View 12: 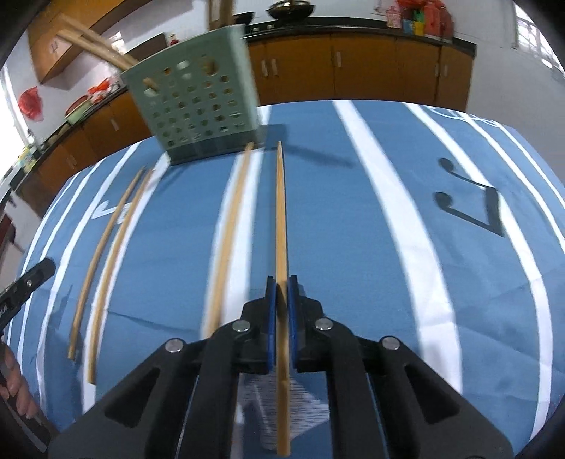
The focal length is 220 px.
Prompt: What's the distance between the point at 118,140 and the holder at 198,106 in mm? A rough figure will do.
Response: About 1641 millimeters.

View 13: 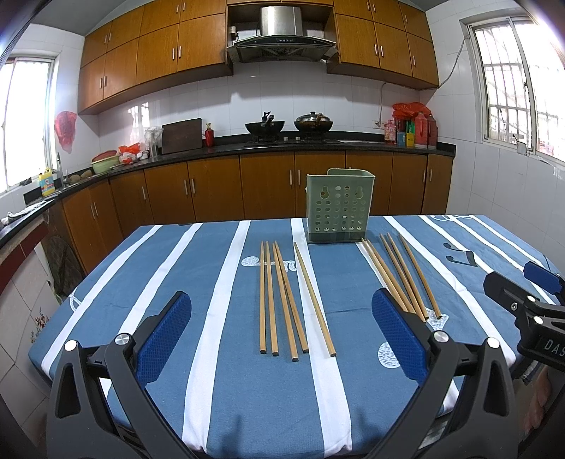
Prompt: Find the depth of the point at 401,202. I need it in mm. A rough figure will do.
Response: About 1662 millimeters.

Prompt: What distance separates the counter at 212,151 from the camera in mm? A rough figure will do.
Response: About 1453 millimeters.

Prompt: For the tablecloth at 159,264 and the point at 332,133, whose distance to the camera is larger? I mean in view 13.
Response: The point at 332,133.

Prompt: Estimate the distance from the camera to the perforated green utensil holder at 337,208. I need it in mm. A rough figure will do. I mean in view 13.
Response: About 419 millimeters.

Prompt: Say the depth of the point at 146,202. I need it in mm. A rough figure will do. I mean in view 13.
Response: About 1471 millimeters.

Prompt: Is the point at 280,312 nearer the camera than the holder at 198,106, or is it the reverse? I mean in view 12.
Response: The point at 280,312.

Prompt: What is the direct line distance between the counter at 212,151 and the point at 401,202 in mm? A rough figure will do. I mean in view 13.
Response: About 1568 millimeters.

